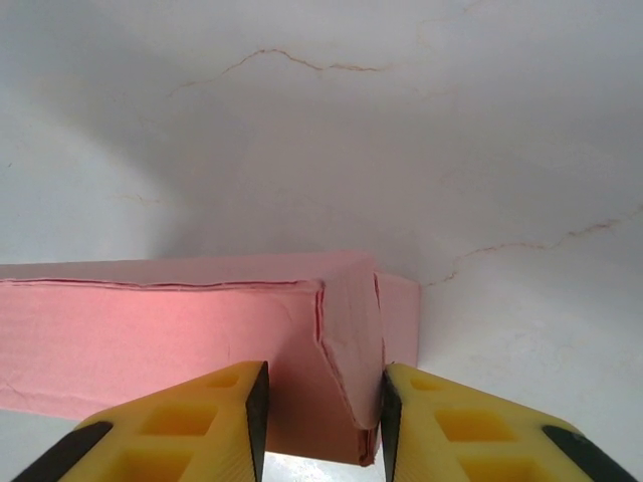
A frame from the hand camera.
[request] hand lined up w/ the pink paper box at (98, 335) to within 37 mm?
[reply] no
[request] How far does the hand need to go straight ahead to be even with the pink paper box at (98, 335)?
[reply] 17 mm along the approach axis.
